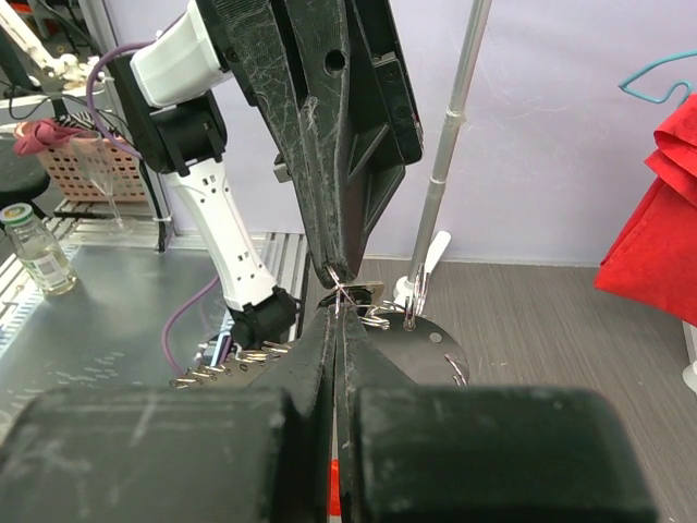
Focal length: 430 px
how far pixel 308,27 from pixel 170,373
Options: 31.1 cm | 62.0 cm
62.0 cm
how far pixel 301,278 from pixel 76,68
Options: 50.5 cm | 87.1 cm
87.1 cm
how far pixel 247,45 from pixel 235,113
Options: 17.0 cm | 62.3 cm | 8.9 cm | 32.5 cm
62.3 cm
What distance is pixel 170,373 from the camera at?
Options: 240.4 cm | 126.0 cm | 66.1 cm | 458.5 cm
66.1 cm
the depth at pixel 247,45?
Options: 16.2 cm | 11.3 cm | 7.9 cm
16.2 cm
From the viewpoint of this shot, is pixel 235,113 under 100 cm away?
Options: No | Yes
Yes
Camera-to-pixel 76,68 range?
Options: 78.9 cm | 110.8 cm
110.8 cm
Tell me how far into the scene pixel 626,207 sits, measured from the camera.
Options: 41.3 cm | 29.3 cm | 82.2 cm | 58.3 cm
82.2 cm
